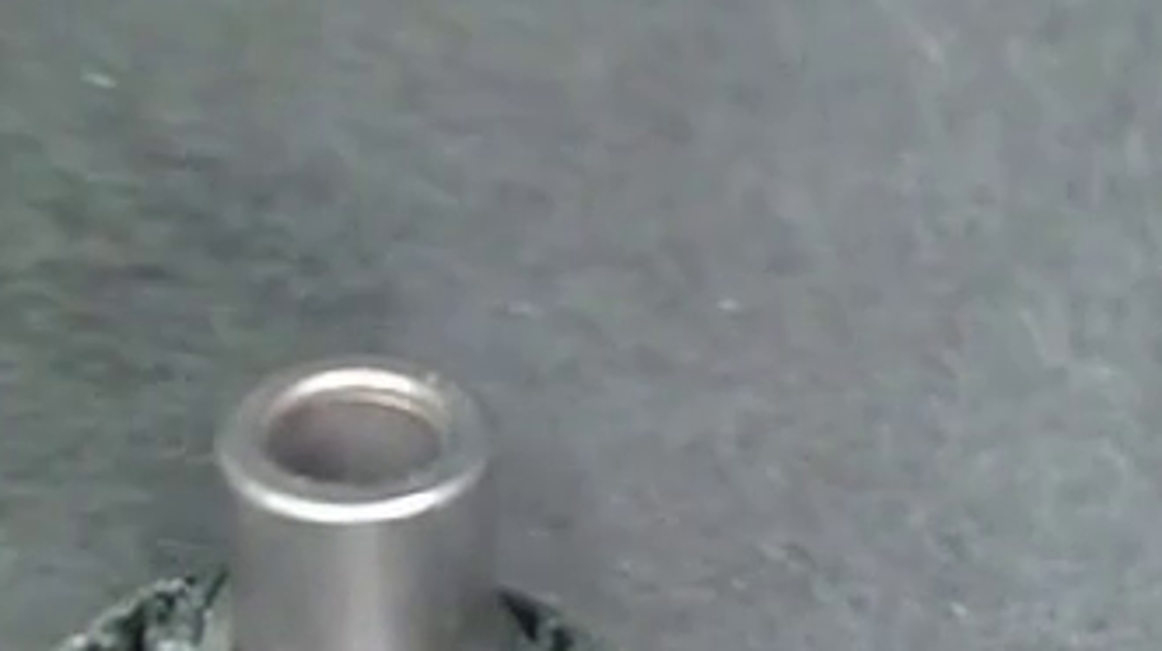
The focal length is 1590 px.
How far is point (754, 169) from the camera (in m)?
0.124
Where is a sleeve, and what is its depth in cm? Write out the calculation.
Pixel: (348, 554)
Endpoints: (237, 639), (502, 612)
Span in pixels = √((502 − 237)² + (639 − 612)²) = 266 px
True span ≈ 1.9 cm
Depth = focal length × true span ÷ span in pixels = 1590 × 1.9 ÷ 266 = 11.4 cm
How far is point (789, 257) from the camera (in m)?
0.127
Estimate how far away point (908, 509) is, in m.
0.135
